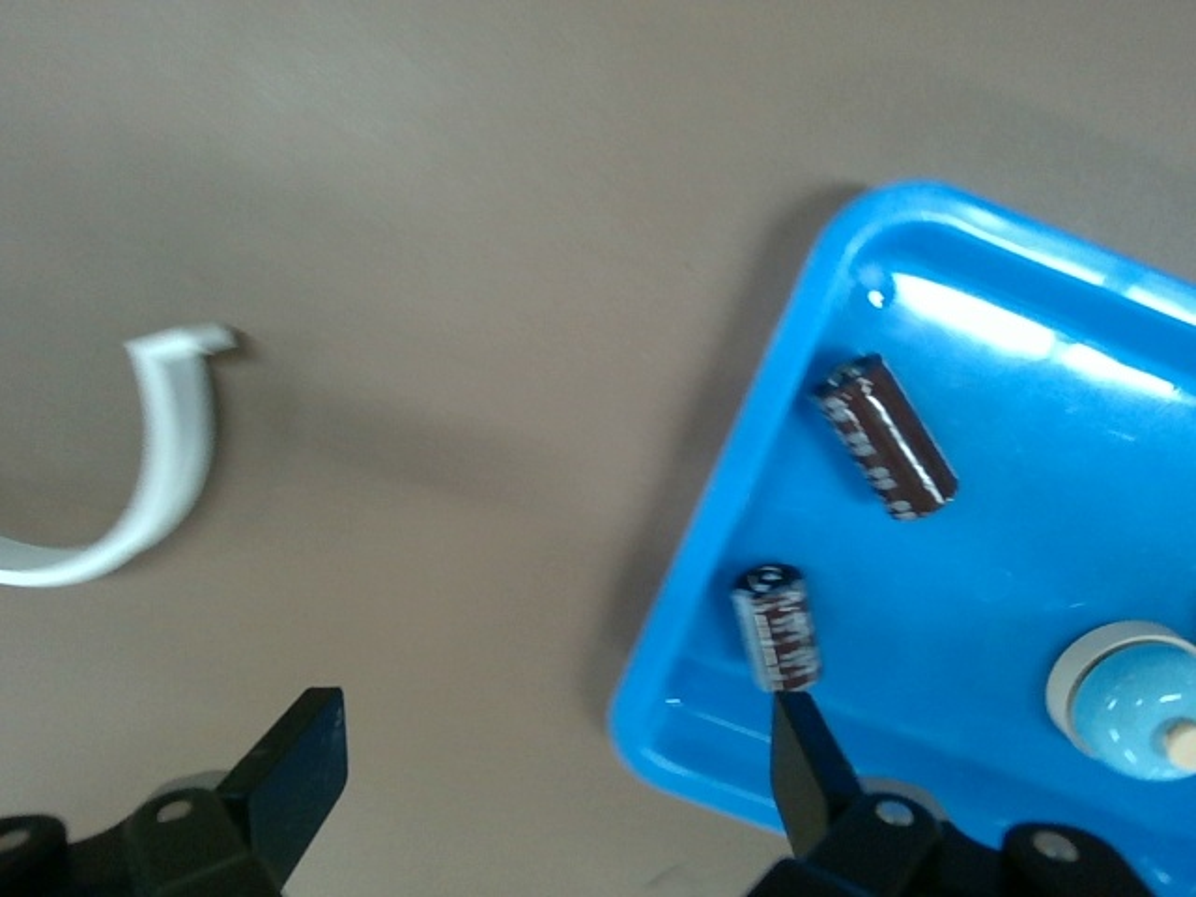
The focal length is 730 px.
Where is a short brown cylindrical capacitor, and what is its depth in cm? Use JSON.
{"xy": [866, 406], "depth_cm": 26.4}
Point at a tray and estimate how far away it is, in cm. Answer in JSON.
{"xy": [1039, 350], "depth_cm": 28.3}
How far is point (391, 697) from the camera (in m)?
0.343
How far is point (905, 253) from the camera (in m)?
0.270
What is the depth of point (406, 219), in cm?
28.5
